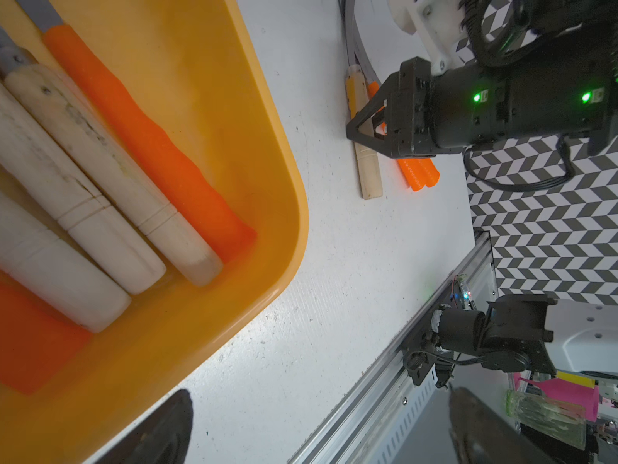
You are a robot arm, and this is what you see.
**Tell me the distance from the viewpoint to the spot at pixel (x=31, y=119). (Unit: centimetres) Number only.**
11.4

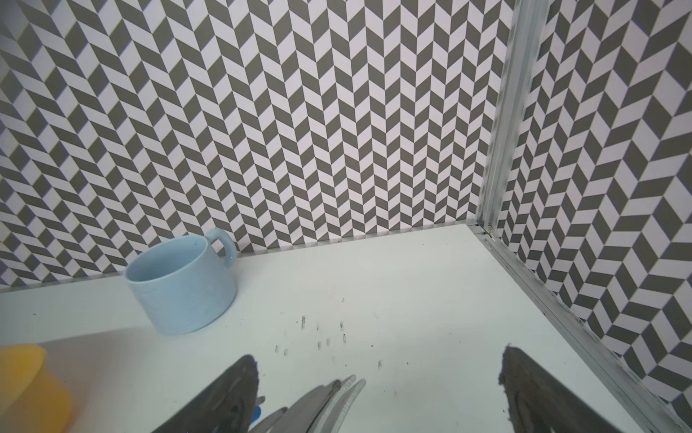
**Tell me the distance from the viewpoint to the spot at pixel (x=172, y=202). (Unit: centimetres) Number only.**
43.4

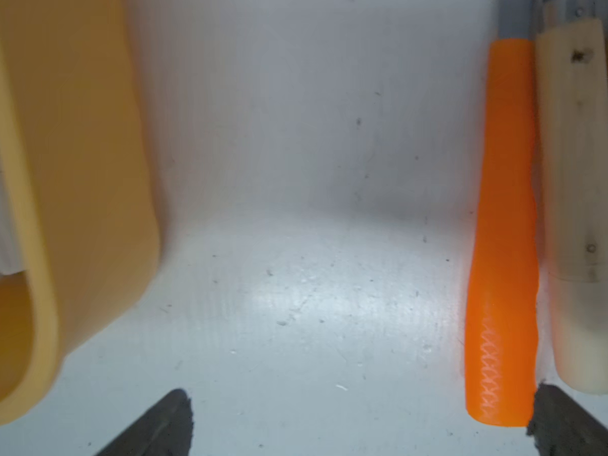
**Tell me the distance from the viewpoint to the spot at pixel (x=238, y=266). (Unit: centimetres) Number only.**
16.4

